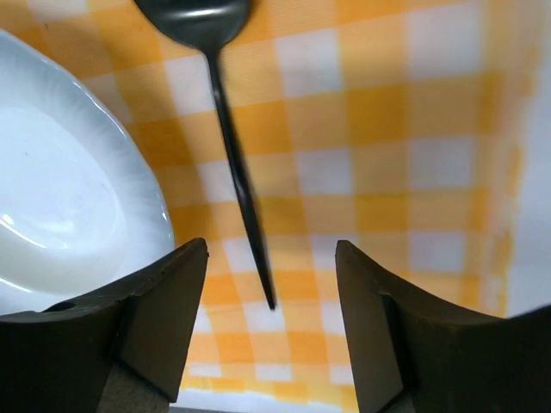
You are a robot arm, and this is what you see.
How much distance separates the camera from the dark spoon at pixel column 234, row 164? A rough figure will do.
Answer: 0.17m.
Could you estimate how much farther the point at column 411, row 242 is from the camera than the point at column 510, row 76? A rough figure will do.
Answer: 0.04m.
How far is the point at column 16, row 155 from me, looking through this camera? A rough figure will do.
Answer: 0.18m.
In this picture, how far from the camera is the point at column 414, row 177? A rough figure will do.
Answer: 0.16m.
